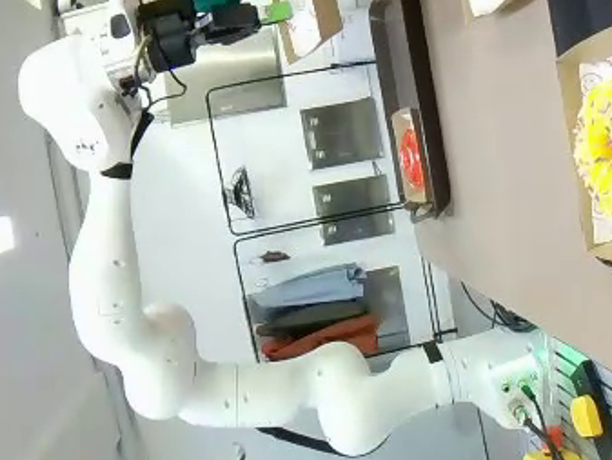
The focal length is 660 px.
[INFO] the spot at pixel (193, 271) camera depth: 4472 mm
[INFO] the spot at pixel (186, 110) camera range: 4468 mm
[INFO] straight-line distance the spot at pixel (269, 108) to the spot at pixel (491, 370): 3627 mm
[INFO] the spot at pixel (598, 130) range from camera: 386 mm
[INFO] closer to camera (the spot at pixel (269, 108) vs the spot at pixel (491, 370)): the spot at pixel (491, 370)
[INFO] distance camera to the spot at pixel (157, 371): 913 mm
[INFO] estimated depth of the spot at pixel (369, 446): 1033 mm
